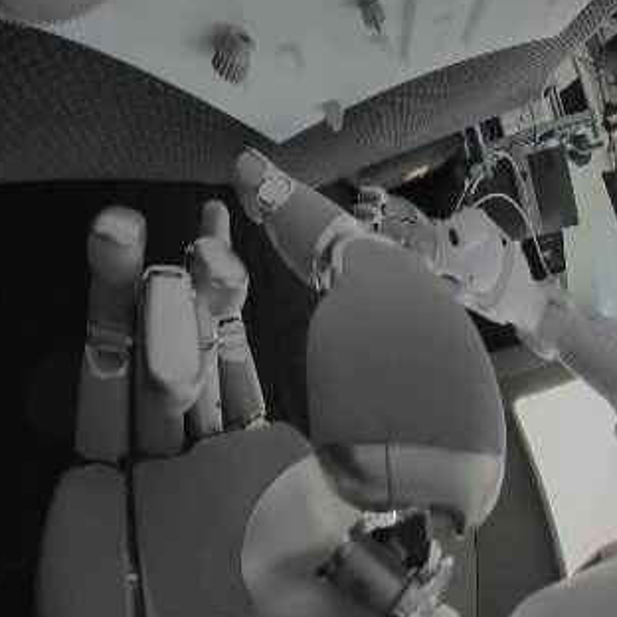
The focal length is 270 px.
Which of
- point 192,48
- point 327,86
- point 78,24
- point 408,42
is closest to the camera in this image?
point 78,24

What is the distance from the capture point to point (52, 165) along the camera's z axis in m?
0.128

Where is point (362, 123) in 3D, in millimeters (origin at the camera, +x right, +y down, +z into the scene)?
(86, -214, 352)

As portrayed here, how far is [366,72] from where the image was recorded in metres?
0.209

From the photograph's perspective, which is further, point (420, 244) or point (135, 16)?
point (420, 244)

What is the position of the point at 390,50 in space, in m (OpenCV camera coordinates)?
(0.078, -0.173, 0.181)

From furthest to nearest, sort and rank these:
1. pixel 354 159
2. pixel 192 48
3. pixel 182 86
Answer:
pixel 354 159 > pixel 182 86 > pixel 192 48

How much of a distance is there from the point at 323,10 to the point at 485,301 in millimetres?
395

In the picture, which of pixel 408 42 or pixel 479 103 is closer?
pixel 408 42

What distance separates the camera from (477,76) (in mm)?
273

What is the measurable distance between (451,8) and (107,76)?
0.232 meters

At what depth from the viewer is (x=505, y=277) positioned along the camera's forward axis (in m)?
0.355

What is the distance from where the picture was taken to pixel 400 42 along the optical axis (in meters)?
0.172

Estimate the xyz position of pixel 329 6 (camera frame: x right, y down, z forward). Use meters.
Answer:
(0.018, -0.141, 0.117)

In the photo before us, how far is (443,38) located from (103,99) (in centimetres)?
26.6

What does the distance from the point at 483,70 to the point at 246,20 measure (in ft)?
1.087

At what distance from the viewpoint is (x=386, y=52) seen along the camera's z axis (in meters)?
0.182

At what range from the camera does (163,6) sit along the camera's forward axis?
76 mm

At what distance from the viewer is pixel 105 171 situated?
0.183m

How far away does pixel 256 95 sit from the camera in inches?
7.32

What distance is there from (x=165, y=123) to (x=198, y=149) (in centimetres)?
7.0

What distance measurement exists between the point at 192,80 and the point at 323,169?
0.437 meters

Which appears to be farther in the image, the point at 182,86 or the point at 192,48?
the point at 182,86
